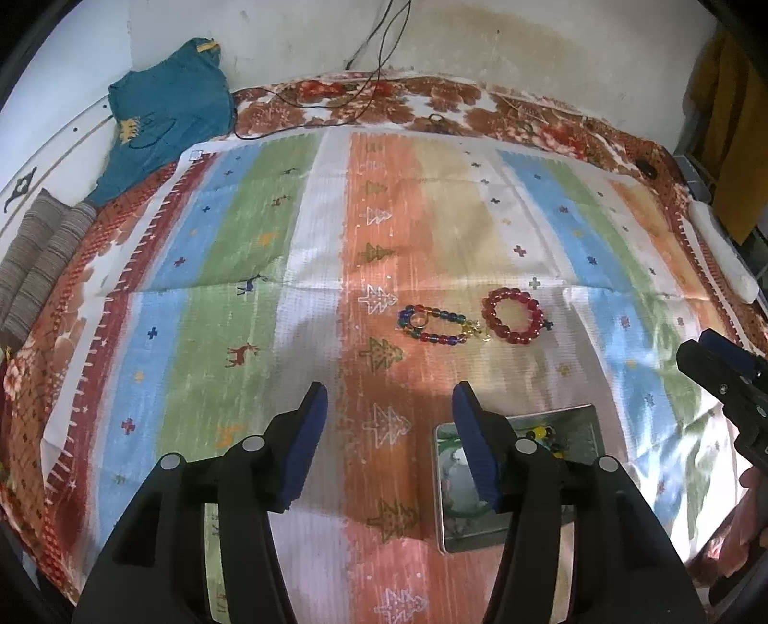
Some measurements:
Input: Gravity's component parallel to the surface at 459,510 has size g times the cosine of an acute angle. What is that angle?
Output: 89°
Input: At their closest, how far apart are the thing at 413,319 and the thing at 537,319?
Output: 1.2 cm
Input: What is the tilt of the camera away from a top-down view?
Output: 33°
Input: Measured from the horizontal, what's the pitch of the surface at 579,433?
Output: 88°
